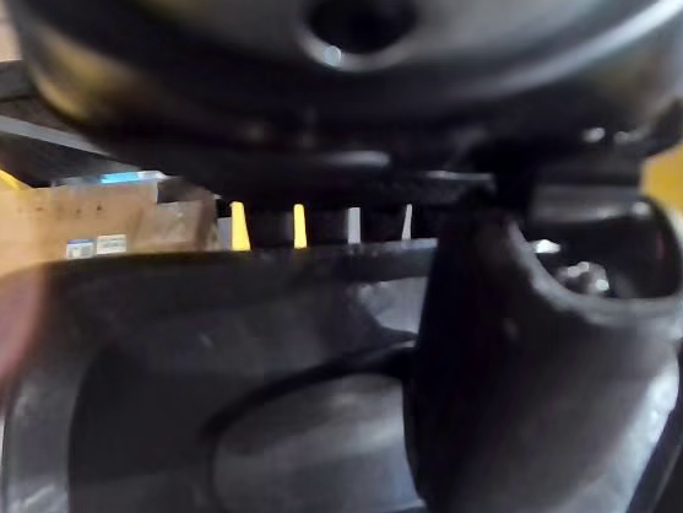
Is the point at (129, 476) nearer to the point the photo was taken from than the point at (438, 410)? -> no
Is the point at (657, 399) nearer to the point the photo was taken from than the point at (45, 195)? -> yes
Is the point at (418, 476) nearer to the point the photo was taken from than the point at (92, 262)? -> yes
Can you measure the point at (129, 476) to the point at (657, 399) (centimeters)? Roughly is fine. -> 18
